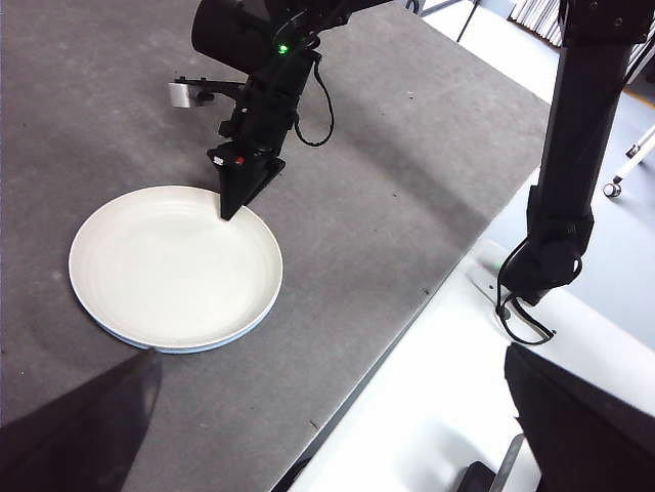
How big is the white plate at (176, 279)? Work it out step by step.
Real size ≈ 20.8 cm
Edge pixels: (69, 269), (281, 269)
Size in pixels = 281 - 69 = 212 px
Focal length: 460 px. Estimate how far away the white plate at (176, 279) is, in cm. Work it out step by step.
Depth = focal length * real size / size in pixels = 460 * 20.8 / 212 = 45.1 cm
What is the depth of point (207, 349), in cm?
45.3
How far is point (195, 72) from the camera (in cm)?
71.3
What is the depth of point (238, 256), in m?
0.524
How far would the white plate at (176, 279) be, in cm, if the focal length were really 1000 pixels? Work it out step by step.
Depth = focal length * real size / size in pixels = 1000 * 20.8 / 212 = 98.1 cm
